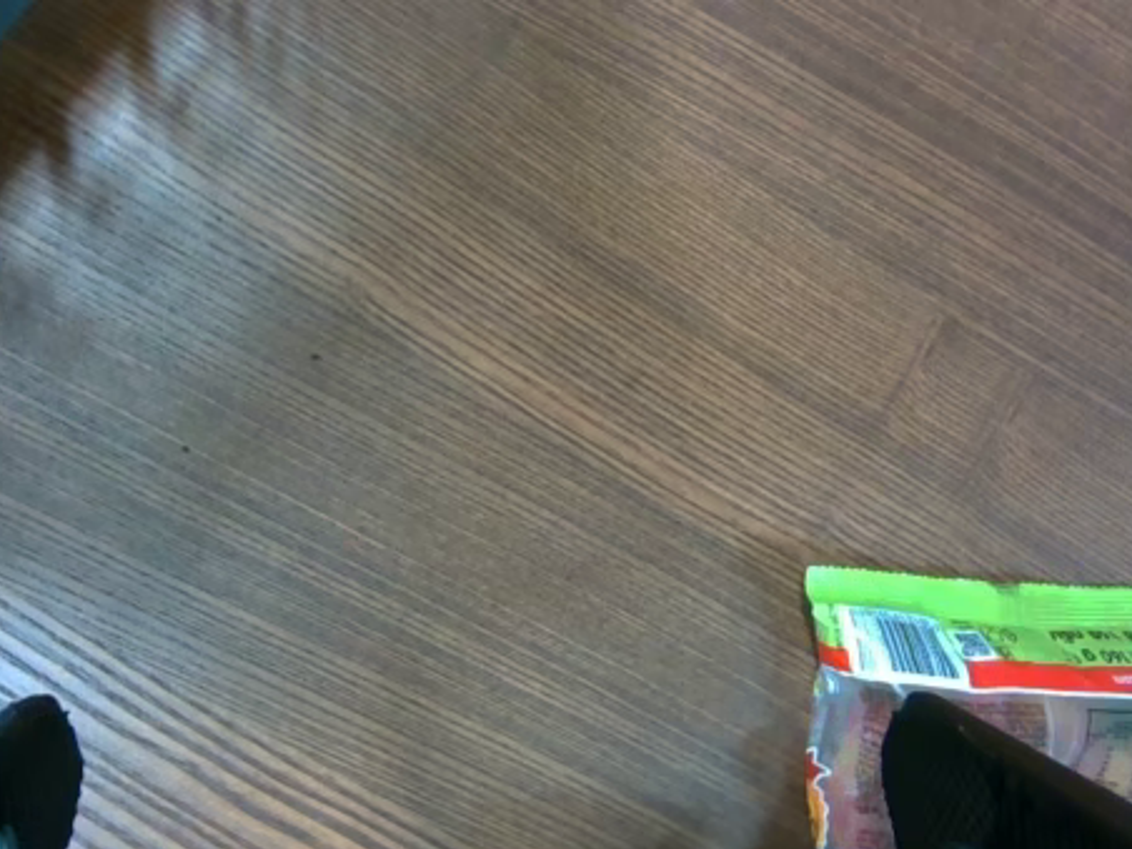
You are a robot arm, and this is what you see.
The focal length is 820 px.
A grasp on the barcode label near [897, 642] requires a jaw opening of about 2.1 centimetres.
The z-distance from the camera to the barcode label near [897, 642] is 25.4 centimetres.
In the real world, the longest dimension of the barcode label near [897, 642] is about 3.6 centimetres.
